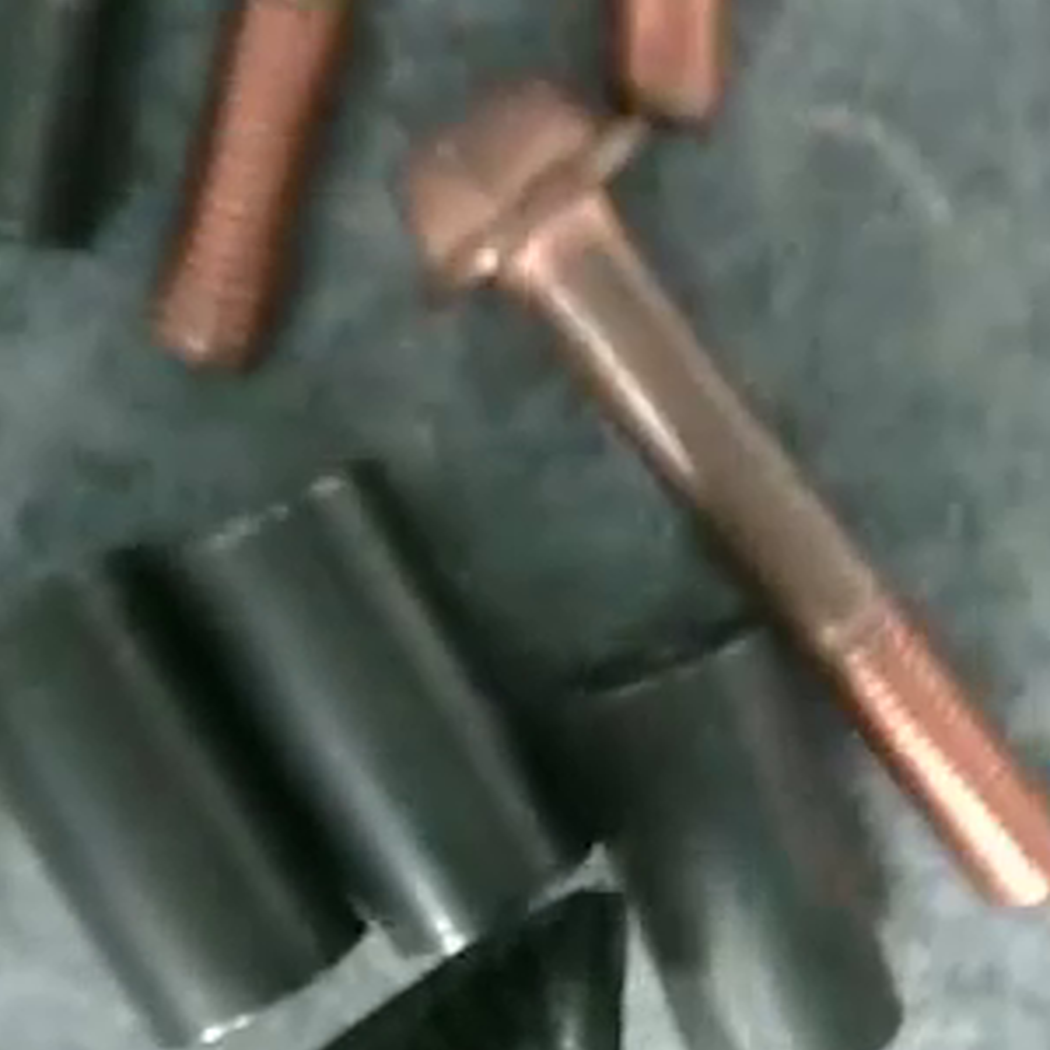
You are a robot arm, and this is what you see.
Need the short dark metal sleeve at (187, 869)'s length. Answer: about 3.3 cm
